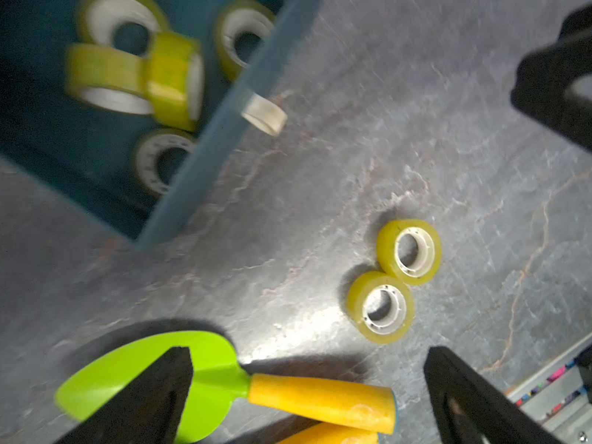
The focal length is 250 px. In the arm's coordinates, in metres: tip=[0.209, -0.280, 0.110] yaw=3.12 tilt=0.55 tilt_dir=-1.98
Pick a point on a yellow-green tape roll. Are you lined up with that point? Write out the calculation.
Yellow-green tape roll: at (104, 71)
Where the gripper would land: (275, 294)
Gap right in the picture ≈ -0.093 m
Gap up in the picture ≈ 0.122 m
Picture right, in the arm's axes = (cos(yaw), sin(yaw)) = (cos(3.12), sin(3.12)) = (-1.000, 0.022)
Picture up, in the arm's axes = (-sin(yaw), cos(yaw)) = (-0.022, -1.000)
Move = gap right × picture right + gap up × picture up = -0.093 × (-1.000, 0.022) + 0.122 × (-0.022, -1.000) = (0.090, -0.124) m
Target = tip + move = (0.209, -0.280) + (0.090, -0.124) = (0.299, -0.404) m
Length of the move = √(0.090² + (-0.124)²) = 0.153 m
Lined up (within 0.02 m)? 0.153 ≥ 0.02, so no
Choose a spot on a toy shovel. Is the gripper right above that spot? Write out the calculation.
Toy shovel: at (350, 404)
Where the gripper would land: (275, 294)
Gap right in the picture ≈ 0.046 m
Gap up in the picture ≈ -0.064 m
Picture right, in the arm's axes = (cos(yaw), sin(yaw)) = (cos(3.12), sin(3.12)) = (-1.000, 0.022)
Picture up, in the arm's axes = (-sin(yaw), cos(yaw)) = (-0.022, -1.000)
Move = gap right × picture right + gap up × picture up = 0.046 × (-1.000, 0.022) + (-0.064) × (-0.022, -1.000) = (-0.045, 0.065) m
Target = tip + move = (0.209, -0.280) + (-0.045, 0.065) = (0.164, -0.215) m
Length of the move = √((-0.045)² + 0.065²) = 0.079 m
Lined up (within 0.02 m)? 0.079 ≥ 0.02, so no
